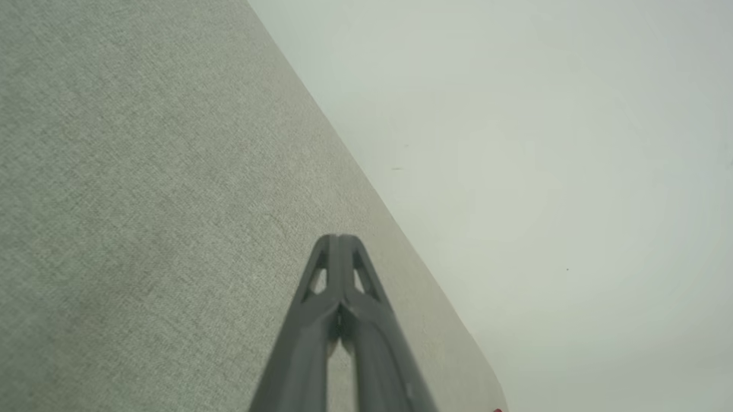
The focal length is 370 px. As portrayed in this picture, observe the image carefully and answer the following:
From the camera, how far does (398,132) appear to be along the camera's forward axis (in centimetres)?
62.8

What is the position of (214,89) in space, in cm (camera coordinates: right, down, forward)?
(-9.8, -7.6, 23.1)

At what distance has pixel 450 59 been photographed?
562mm

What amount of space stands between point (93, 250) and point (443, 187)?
1.994ft

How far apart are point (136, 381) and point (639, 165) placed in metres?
0.767

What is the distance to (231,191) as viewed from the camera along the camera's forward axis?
0.678 feet

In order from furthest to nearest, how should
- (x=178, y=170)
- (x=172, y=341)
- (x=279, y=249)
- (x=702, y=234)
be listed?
1. (x=702, y=234)
2. (x=279, y=249)
3. (x=178, y=170)
4. (x=172, y=341)

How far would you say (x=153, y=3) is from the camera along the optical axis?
0.211m

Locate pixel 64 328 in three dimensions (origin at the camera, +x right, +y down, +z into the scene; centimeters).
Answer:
(-10.3, 4.2, 11.3)

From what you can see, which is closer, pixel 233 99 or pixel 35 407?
pixel 35 407

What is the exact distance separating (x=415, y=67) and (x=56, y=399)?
0.563m

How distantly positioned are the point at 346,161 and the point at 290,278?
0.209 m

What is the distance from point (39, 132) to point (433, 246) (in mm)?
698

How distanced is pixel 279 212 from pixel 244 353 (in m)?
0.094

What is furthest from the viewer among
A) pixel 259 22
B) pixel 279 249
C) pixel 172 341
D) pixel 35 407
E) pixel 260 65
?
pixel 259 22

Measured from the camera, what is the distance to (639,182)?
26.55 inches

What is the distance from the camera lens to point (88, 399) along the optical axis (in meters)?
0.113

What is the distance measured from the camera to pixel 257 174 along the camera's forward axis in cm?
23.4

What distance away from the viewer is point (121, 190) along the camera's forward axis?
5.81 inches

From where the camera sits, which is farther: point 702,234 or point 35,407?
point 702,234

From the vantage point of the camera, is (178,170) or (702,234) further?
(702,234)

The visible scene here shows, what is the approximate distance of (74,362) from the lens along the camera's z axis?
11.3cm

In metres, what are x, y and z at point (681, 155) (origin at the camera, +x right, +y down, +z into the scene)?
(0.513, -0.083, 0.644)
